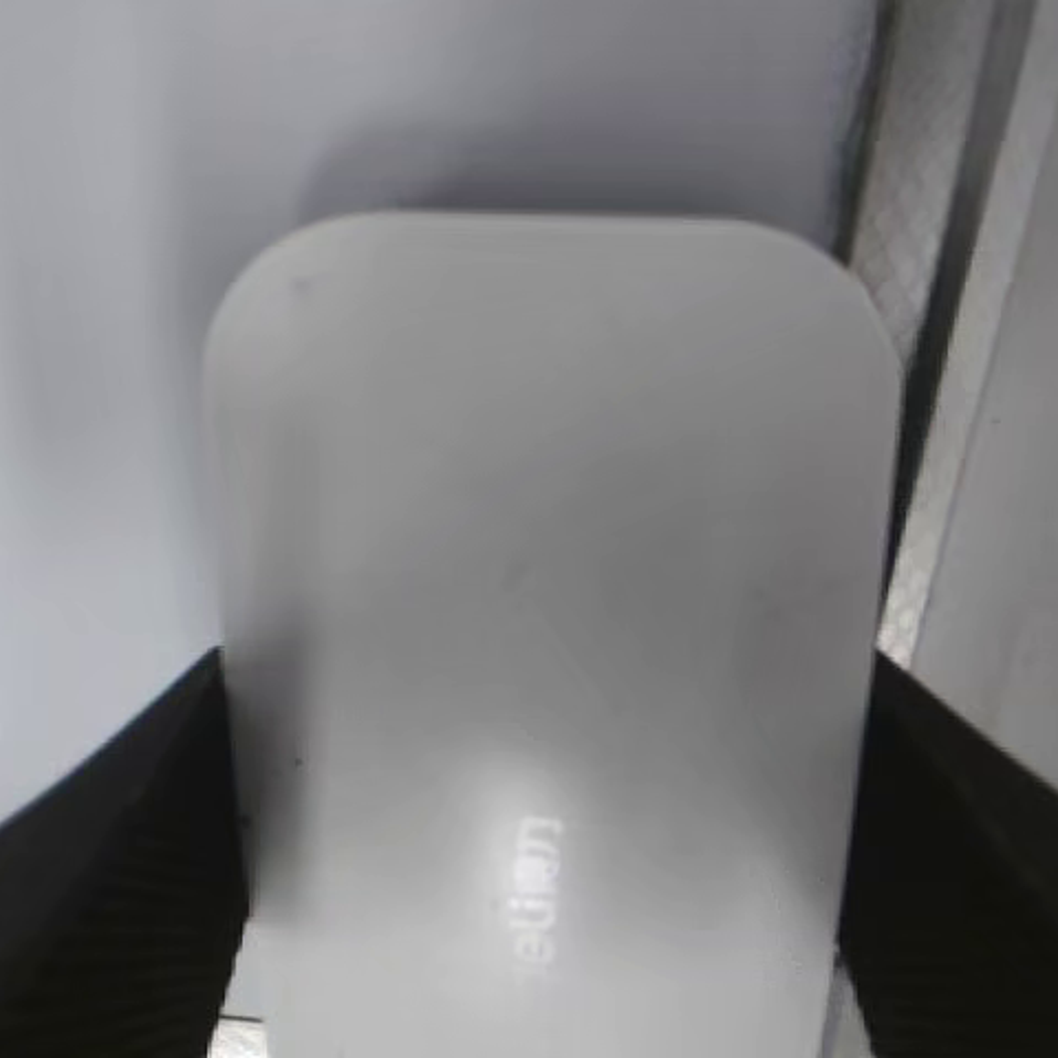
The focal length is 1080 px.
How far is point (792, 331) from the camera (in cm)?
9.2
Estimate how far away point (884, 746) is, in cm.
9.7
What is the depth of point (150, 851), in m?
0.09
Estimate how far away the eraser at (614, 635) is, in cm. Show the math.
True size ≈ 5.9 cm
Opposite edges: (225, 635), (871, 635)
Apparent size = 871 − 225 = 646 px
Distance = focal length × true size ÷ apparent size = 1080 × 5.9 ÷ 646 = 9.9 cm
